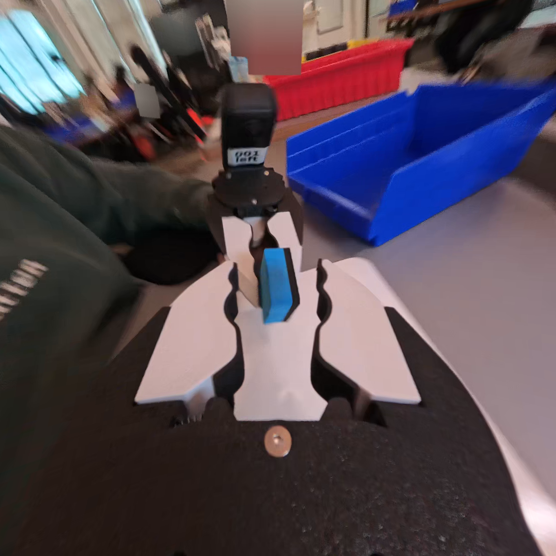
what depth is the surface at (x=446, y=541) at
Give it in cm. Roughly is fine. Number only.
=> 4
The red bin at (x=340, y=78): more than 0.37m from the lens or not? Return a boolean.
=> true
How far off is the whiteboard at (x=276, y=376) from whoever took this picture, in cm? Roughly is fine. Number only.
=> 21
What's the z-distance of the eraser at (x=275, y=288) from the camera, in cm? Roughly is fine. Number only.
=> 16
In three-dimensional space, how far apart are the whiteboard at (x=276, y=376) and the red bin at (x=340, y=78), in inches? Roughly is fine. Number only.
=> 33
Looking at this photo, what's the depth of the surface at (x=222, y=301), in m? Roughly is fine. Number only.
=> 0.09
